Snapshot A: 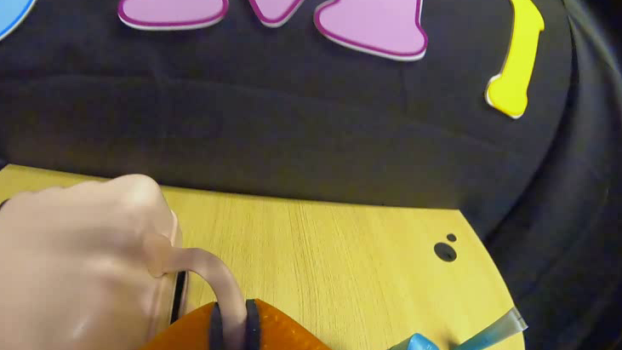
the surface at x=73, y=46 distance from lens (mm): 206
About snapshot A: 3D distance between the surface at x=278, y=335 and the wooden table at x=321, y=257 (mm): 306
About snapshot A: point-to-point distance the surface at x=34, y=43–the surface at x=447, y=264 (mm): 783
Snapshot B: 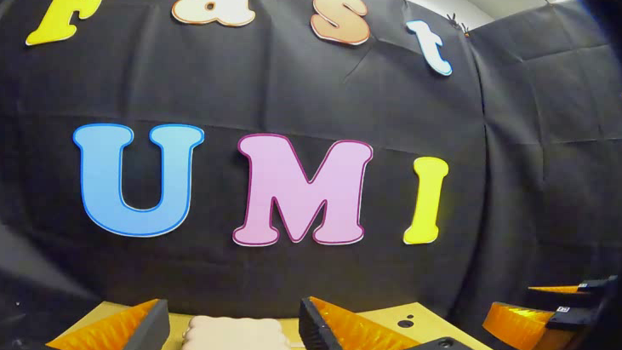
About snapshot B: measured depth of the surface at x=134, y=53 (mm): 503
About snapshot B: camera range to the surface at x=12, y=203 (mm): 404
